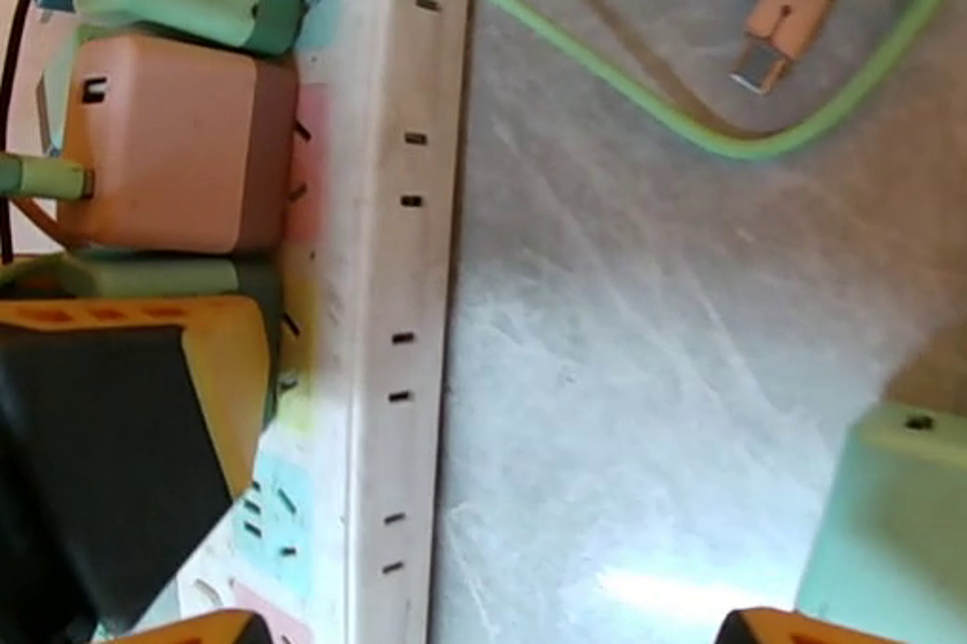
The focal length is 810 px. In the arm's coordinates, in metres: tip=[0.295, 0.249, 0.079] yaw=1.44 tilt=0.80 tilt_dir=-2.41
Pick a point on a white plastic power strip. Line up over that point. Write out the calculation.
White plastic power strip: at (327, 544)
Spot straight below the gripper: (726, 478)
Gap right in the image ≈ -0.081 m
Gap up in the image ≈ -0.023 m
Image right, in the arm's axes = (cos(yaw), sin(yaw)) = (cos(1.44), sin(1.44)) = (0.130, 0.991)
Image up, in the arm's axes = (-sin(yaw), cos(yaw)) = (-0.991, 0.130)
Move = gap right * image right + gap up * image up = -0.081 * (0.130, 0.991) + (-0.023) * (-0.991, 0.130) = (0.012, -0.083) m
Target = tip + move = (0.295, 0.249) + (0.012, -0.083) = (0.307, 0.166) m
Length of the move = sqrt(0.012^2 + (-0.083)^2) = 0.084 m
Already lined up (within 0.02 m)? 0.084 >= 0.02, so no
